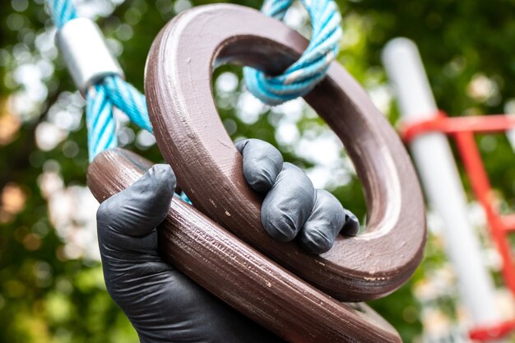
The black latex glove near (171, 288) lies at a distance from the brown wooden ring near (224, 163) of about 2.6 in.
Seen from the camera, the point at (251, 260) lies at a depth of 17.5 in.
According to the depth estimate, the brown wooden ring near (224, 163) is 18.4 in from the camera.
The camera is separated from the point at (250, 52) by 22.3 in.
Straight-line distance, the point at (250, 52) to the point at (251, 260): 6.5 in.
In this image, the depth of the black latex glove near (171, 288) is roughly 18.0 in.
